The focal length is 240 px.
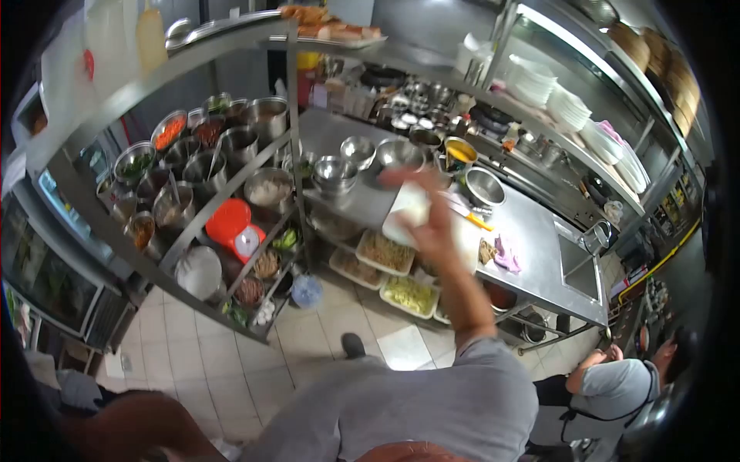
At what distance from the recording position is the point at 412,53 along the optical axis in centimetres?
167.7

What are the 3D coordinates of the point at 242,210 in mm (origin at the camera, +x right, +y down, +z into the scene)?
(-389, -30, 721)

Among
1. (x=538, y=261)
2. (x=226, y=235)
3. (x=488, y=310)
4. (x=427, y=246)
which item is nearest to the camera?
(x=427, y=246)

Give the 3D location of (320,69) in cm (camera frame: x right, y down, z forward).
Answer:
(-40.8, -154.4, 205.0)

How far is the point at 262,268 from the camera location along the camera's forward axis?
103.5cm

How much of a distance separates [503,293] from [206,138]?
1.443m

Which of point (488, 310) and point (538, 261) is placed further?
point (538, 261)

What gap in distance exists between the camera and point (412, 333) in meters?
1.447

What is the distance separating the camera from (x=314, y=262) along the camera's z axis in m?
1.599

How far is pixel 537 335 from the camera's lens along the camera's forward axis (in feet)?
3.860

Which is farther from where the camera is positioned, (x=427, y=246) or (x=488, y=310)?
(x=488, y=310)

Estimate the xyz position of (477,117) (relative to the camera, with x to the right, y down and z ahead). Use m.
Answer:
(1.013, -0.878, 1.723)

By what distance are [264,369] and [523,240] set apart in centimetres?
163.1

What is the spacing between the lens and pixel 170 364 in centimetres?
101.4

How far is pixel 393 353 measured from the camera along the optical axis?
54.24 inches

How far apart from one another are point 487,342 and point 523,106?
0.645 meters

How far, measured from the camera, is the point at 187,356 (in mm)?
1099

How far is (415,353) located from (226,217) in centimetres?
138.8

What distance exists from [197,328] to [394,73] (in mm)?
2685

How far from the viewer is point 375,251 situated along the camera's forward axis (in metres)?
1.105

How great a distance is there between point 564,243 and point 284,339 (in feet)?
6.264

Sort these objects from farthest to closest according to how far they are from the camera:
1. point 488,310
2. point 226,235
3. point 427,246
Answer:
point 226,235 > point 488,310 > point 427,246

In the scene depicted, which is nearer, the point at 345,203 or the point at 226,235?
the point at 226,235
